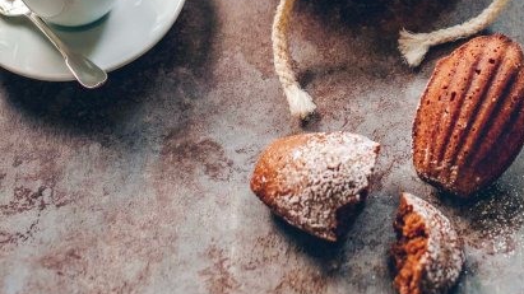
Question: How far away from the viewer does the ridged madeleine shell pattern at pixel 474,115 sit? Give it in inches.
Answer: Maybe 26.0 in.

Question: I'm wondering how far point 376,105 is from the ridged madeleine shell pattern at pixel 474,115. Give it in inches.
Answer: Best guess: 2.5 in.

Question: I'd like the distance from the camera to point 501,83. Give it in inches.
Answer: Somewhere near 26.2 in.

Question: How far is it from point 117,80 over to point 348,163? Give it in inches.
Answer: I'd say 5.5 in.

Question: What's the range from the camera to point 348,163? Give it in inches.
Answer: That's 25.7 in.

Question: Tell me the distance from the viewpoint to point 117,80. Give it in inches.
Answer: I'd say 28.1 in.

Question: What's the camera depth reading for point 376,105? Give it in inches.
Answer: Roughly 27.8 in from the viewpoint.

